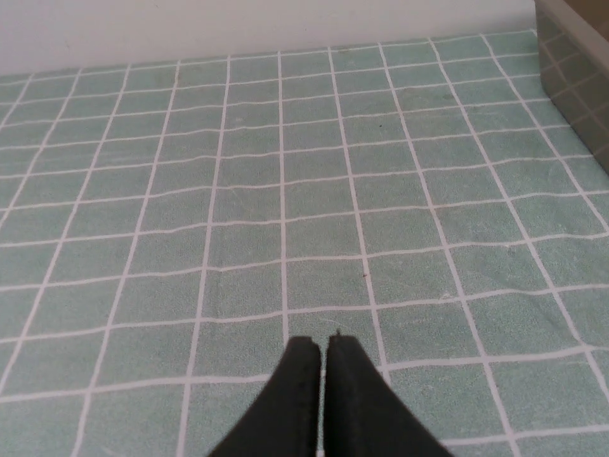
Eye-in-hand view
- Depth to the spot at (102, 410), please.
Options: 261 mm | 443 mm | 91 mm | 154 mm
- 261 mm
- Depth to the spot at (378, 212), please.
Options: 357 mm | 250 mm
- 357 mm
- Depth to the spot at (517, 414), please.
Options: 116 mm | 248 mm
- 248 mm
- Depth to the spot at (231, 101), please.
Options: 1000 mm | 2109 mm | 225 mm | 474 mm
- 474 mm
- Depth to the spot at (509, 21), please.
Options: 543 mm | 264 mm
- 543 mm
